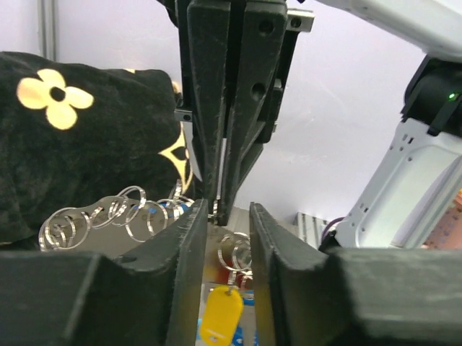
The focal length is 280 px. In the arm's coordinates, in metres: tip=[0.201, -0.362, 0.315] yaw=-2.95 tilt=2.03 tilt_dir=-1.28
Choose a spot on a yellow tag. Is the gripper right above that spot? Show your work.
Yellow tag: pixel (225, 304)
Where the gripper would land: (217, 246)
Gap right in the picture ≈ 0.009 m
Gap up in the picture ≈ -0.023 m
Picture right, in the arm's axes = (cos(yaw), sin(yaw)) = (cos(-2.95), sin(-2.95)) = (-0.982, -0.190)
Picture up, in the arm's axes = (-sin(yaw), cos(yaw)) = (0.190, -0.982)
Move = gap right × picture right + gap up × picture up = 0.009 × (-0.982, -0.190) + (-0.023) × (0.190, -0.982) = (-0.013, 0.021) m
Target = tip + move = (0.201, -0.362) + (-0.013, 0.021) = (0.188, -0.341) m
Distance to move = √((-0.013)² + 0.021²) = 0.025 m
Lined up (within 0.02 m)? 0.025 ≥ 0.02, so no
